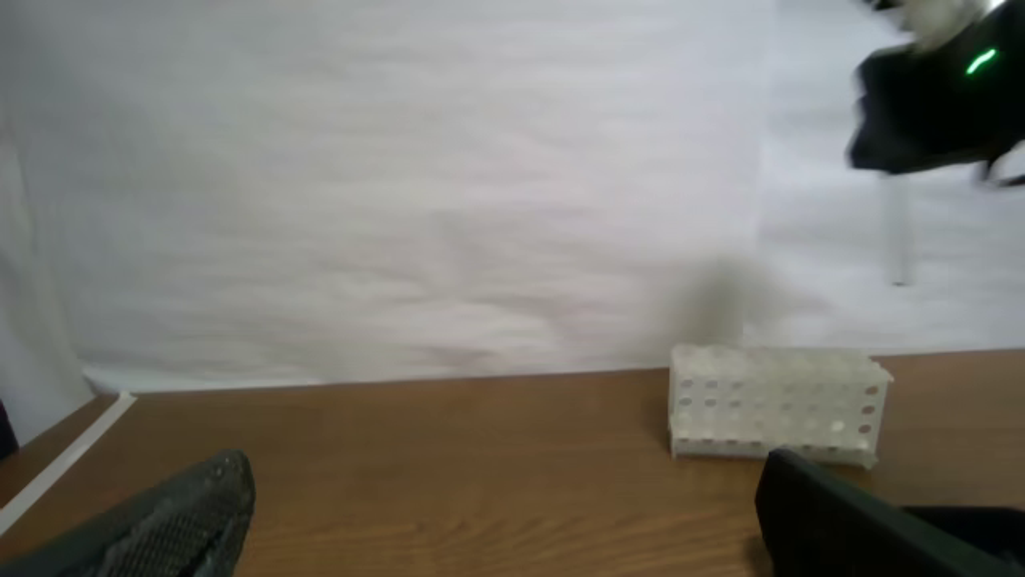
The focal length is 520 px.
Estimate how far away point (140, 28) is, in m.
0.583
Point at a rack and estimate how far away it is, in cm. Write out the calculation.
Location: (775, 406)
Endpoints: (668, 397), (883, 411)
Size in pixels = √((883 - 668)² + (411 - 397)²) = 215 px
Real size ≈ 19.3 cm
Depth = focal length × real size / size in pixels = 520 × 19.3 / 215 = 46.7 cm
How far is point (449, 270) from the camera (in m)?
0.654
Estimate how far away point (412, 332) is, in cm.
68.2
